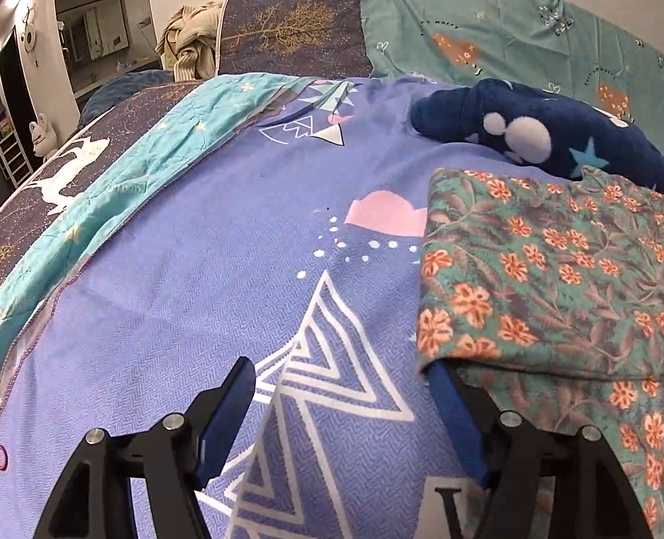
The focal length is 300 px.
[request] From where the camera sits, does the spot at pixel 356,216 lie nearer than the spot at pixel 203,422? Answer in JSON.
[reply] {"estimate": false}
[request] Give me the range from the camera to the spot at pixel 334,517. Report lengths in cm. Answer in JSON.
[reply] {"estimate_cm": 8.3}
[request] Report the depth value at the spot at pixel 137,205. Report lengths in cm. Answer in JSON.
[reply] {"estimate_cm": 27.8}
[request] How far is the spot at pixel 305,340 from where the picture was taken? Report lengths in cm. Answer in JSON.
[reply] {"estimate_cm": 13.5}
